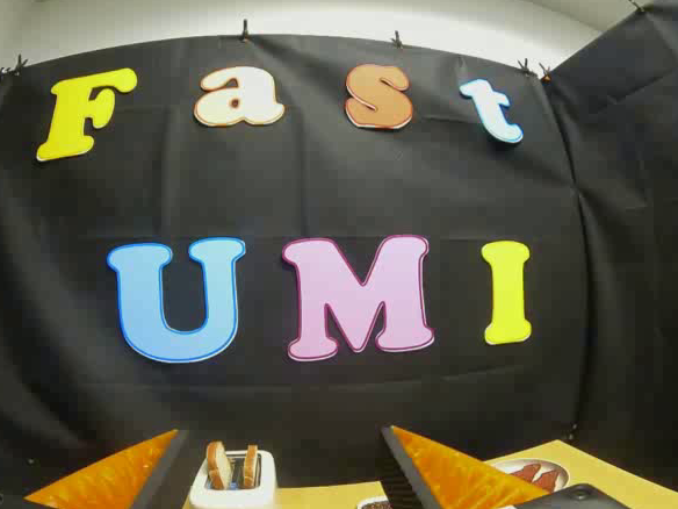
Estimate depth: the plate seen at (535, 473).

57.1cm

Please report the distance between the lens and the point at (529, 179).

105.3cm

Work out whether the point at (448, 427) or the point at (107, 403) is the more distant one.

The point at (448, 427)

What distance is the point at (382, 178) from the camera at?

90.9cm

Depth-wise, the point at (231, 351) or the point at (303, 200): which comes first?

The point at (231, 351)

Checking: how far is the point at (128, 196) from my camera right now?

74.5cm

